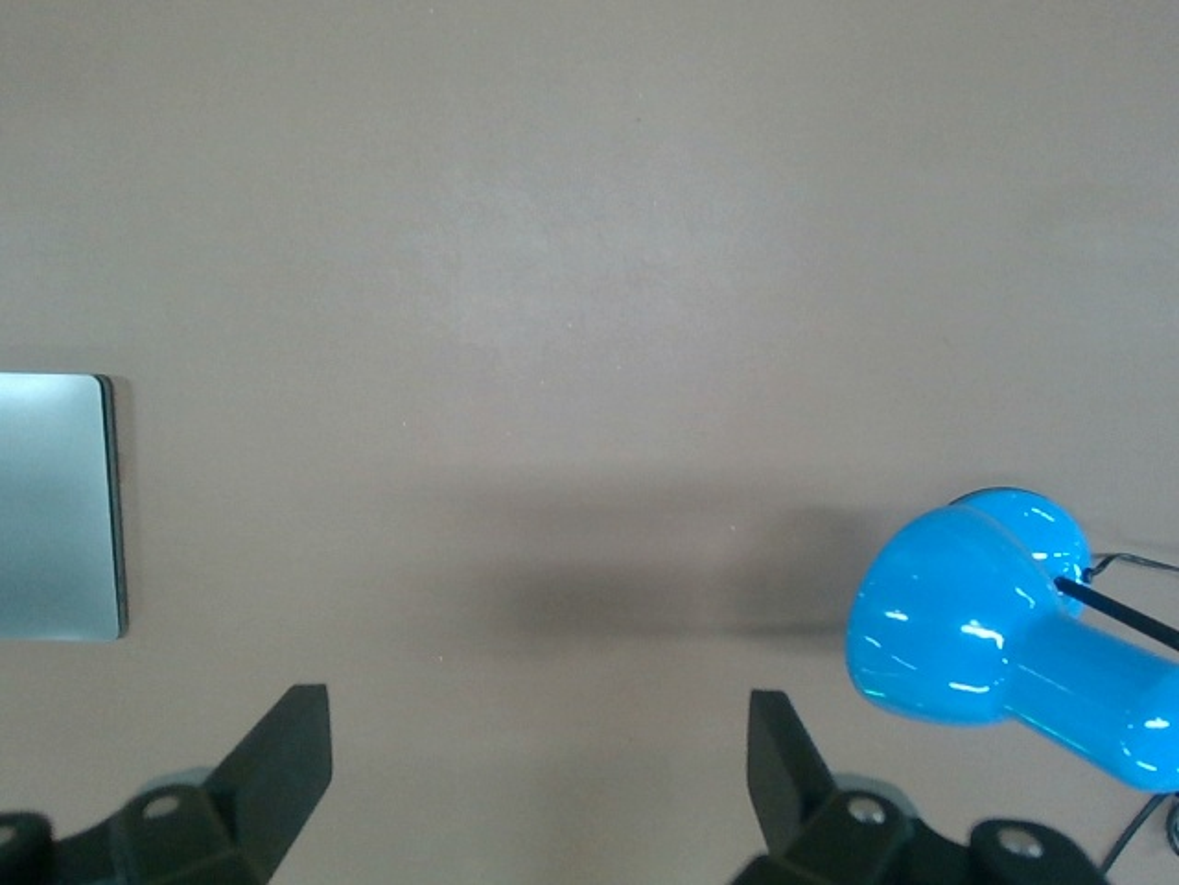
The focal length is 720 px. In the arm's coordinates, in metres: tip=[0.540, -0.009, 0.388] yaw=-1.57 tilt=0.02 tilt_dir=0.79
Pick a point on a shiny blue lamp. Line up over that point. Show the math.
Shiny blue lamp: at (986, 629)
Going straight down, the gripper lands at: (584, 471)
Error right in the image ≈ 0.190 m
Error up in the image ≈ -0.045 m
Image right, in the arm's axes = (cos(yaw), sin(yaw)) = (cos(-1.57), sin(-1.57)) = (0.001, -1.000)
Image up, in the arm's axes = (-sin(yaw), cos(yaw)) = (1.000, 0.001)
Move = error right × image right + error up × image up = 0.190 × (0.001, -1.000) + (-0.045) × (1.000, 0.001) = (-0.045, -0.190) m
New position = tip + move = (0.540, -0.009) + (-0.045, -0.190) = (0.495, -0.199) m
Length of the move = √((-0.045)² + (-0.190)²) = 0.195 m
Lined up before the move (within 0.02 m)? 0.195 ≥ 0.02, so no
